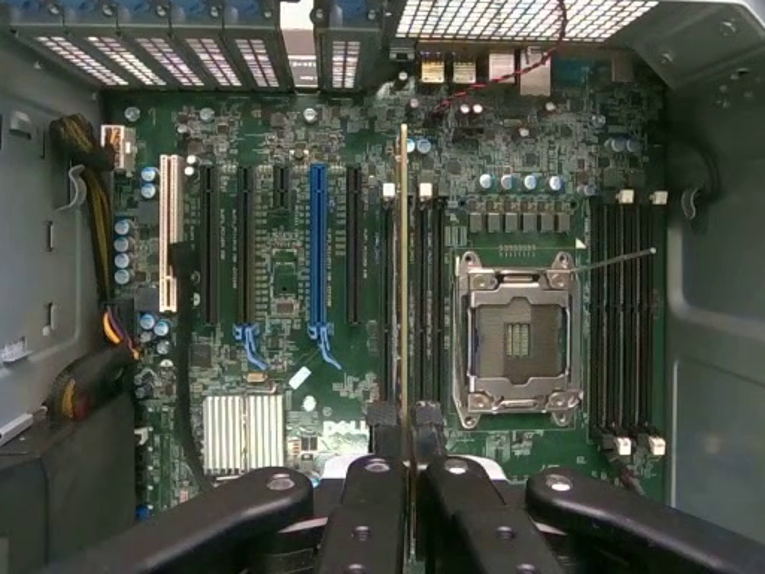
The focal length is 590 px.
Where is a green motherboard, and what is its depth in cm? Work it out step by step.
Position in the image: (291, 182)
Edges: (135, 301), (663, 261)
Apparent span = sqrt((663 - 135)**2 + (301 - 261)**2) = 530 px
Actual span ~ 30.7 cm
Depth = focal length * actual span / apparent span = 590 * 30.7 / 530 = 34.2 cm
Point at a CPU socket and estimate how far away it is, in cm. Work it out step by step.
Position in the image: (516, 331)
Edges: (517, 269), (517, 412)
Apparent span = 412 - 269 = 143 px
Actual span ~ 8.2 cm
Depth = focal length * actual span / apparent span = 590 * 8.2 / 143 = 33.8 cm
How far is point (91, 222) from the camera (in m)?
0.314
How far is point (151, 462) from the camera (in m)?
0.329
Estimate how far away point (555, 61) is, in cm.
32.9
